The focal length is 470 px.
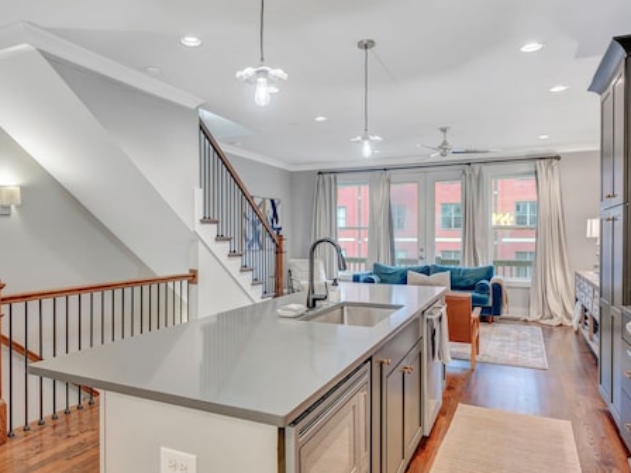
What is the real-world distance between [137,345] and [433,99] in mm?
4067

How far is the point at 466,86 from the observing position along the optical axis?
4527 millimetres

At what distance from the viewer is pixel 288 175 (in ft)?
31.4

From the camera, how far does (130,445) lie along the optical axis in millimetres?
1416

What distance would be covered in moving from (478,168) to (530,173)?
81cm

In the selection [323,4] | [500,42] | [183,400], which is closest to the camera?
[183,400]

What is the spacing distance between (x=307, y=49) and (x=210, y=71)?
34.7 inches

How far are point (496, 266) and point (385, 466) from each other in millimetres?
6927

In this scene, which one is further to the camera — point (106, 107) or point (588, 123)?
point (588, 123)

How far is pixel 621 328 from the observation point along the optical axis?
307cm

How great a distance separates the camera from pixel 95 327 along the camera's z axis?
16.1 feet

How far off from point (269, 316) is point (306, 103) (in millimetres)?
3072

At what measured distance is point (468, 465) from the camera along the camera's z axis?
2.87m

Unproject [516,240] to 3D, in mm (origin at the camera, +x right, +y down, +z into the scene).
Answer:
(3387, 70, 8275)

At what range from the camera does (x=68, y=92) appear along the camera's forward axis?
11.2 ft

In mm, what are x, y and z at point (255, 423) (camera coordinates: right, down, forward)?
(-163, 503, 1234)

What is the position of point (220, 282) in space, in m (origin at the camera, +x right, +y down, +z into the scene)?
(-1.04, 0.50, 4.98)

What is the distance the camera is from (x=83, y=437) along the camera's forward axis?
2889 mm

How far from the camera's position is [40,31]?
9.91 ft

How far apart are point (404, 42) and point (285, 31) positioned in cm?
88

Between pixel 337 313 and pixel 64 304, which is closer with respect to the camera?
pixel 337 313

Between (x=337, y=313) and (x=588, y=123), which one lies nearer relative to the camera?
(x=337, y=313)

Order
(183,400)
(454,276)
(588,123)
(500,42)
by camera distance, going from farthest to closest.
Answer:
(454,276), (588,123), (500,42), (183,400)
